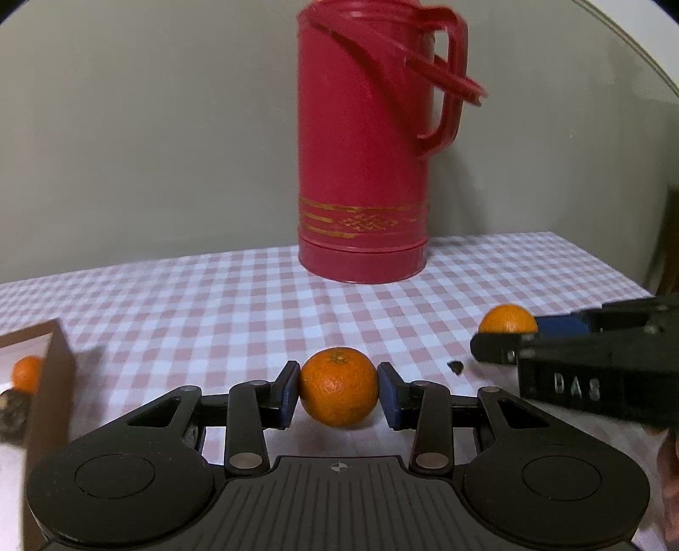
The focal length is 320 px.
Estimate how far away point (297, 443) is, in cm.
16.0
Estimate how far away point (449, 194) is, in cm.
45.7
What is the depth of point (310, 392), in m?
0.135
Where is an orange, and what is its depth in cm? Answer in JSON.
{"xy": [338, 379], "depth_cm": 13.3}
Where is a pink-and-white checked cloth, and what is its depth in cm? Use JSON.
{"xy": [213, 322], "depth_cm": 26.0}
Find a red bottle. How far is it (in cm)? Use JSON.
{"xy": [368, 69], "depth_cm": 22.2}
